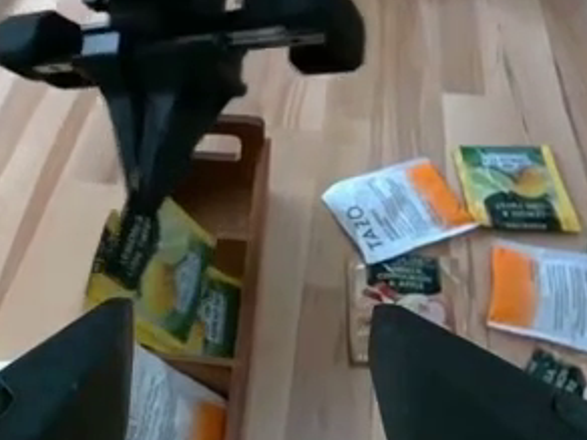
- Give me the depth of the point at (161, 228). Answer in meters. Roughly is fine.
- 0.33 meters.
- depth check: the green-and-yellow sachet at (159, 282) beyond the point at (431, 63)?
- Nope.
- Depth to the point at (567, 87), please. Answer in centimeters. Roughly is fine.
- 53 centimeters.
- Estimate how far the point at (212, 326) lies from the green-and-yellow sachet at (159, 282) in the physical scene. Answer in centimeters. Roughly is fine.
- 4 centimeters.
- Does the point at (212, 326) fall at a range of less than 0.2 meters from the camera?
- Nope.
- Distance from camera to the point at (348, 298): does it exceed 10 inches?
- Yep.
